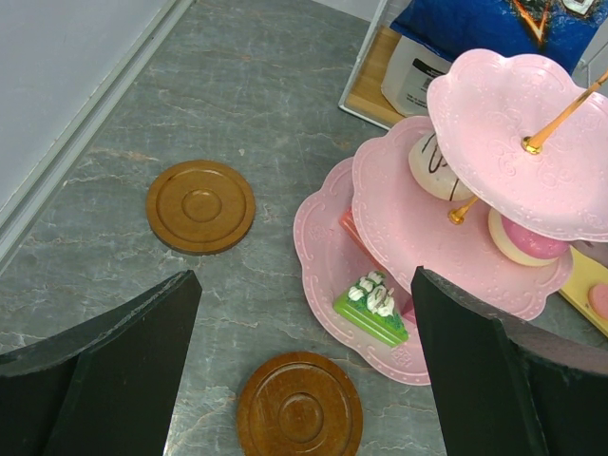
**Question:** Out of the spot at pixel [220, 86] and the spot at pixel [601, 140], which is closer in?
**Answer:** the spot at pixel [601, 140]

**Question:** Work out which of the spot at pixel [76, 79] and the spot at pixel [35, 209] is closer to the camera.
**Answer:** the spot at pixel [35, 209]

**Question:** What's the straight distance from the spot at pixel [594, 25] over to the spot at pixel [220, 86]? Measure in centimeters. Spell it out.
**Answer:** thirty-nine centimetres

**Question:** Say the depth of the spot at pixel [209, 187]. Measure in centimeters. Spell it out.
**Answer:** forty-four centimetres

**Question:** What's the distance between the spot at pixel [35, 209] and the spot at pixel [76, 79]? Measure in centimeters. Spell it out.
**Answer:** seventeen centimetres

